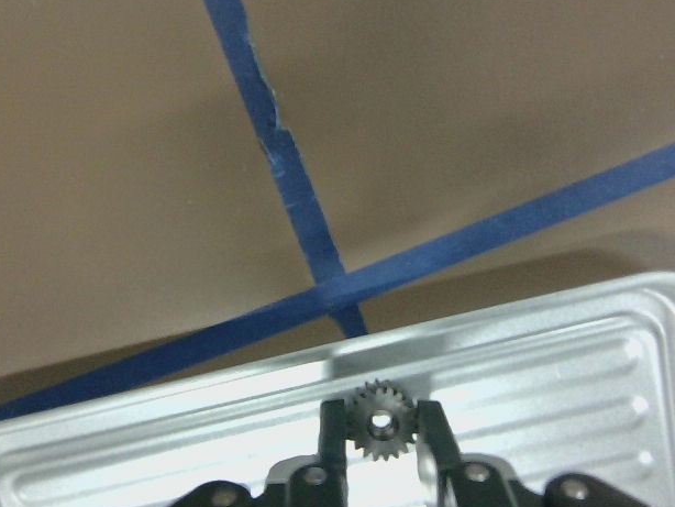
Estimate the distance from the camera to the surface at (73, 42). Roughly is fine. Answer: 15cm.
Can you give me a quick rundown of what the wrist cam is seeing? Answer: A black two-finger gripper is holding a small metal gear over a ribbed, silver-colored metal tray. The tray sits on a brown surface marked with crossing strips of blue tape.
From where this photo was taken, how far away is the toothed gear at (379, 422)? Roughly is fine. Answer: 15cm.
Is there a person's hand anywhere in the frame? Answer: No, there's no hand in view.
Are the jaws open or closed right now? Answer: They're partly closed, gripping a part between the fingertips.
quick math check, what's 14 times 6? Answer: 14 times 6 is 84.
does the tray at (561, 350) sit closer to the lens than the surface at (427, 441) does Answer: No.
